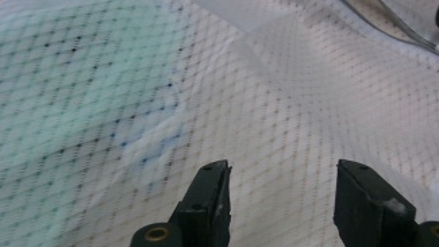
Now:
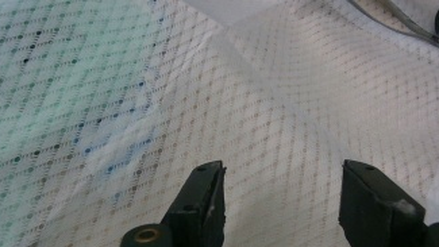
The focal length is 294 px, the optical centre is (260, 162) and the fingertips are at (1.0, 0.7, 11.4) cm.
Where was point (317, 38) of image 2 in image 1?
[325, 45]
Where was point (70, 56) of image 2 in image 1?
[107, 58]
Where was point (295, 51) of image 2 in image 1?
[305, 57]
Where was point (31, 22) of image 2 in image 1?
[72, 28]
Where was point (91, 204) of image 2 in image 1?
[127, 192]
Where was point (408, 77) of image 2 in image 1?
[409, 81]
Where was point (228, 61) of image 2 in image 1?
[249, 64]
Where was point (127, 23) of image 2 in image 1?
[156, 30]
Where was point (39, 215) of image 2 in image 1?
[82, 201]
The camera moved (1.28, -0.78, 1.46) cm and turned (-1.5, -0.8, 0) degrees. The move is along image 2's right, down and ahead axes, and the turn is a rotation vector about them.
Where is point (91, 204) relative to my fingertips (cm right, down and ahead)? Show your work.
Match in image 1: (127, 192)
Lens distortion: small
Corrected for the turn = (127, 192) rotated by (1.5, 0.8, 0) degrees = (132, 184)
Parallax in x = 132 − 91 = 41 px
Pixels from centre = 132 − 260 = -128 px
Depth = (focal length × move right − pixels from centre × move ahead) ÷ parallax = (294 × 1.28 − (-128) × 1.46) ÷ 41 = (376.32 − (-186.88)) ÷ 41 = 563.2 ÷ 41 = 13.7 cm
Right of the camera = (x − centre x) × depth ÷ focal length = (91 − 260) × 13.7 ÷ 294 = -7.9 cm
Down from the camera = (y − centre y) × depth ÷ focal length = (204 − 162) × 13.7 ÷ 294 = 2.0 cm
Offset = (right, down, depth) − fingertips = (-7.9, 2.0, 13.7) − (1.0, 0.7, 11.4) = (-8.9, 1.3, 2.3) cm
Between the fingers? no
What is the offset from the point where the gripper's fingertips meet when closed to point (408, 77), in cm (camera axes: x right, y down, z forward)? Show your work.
Match in image 1: (409, 81)
Lens distortion: small
Corrected for the turn = (409, 81) rotated by (1.5, 0.8, 0) degrees = (415, 72)
Parallax in x = 415 − 408 = 7 px, too small to triangulate
Depth by eye ≈ 18.6 cm
Right of the camera = (x − centre x) × depth ÷ focal length = (408 − 260) × 18.6 ÷ 294 = 9.4 cm
Down from the camera = (y − centre y) × depth ÷ focal length = (77 − 162) × 18.6 ÷ 294 = -5.4 cm
Offset = (right, down, depth) − fingertips = (9.4, -5.4, 18.6) − (1.0, 0.7, 11.4) = (8.4, -6.1, 7.2) cm
Between the fingers? no
